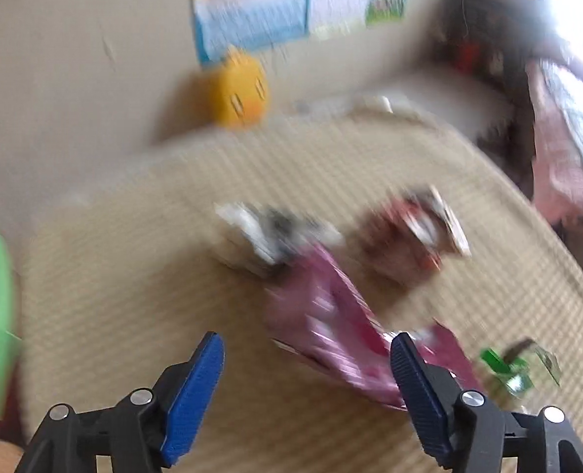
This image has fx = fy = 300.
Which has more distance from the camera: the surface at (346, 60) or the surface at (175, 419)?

the surface at (346, 60)

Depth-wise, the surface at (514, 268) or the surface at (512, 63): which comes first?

the surface at (514, 268)

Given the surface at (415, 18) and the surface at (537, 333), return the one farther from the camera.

the surface at (415, 18)

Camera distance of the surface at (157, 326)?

182 mm

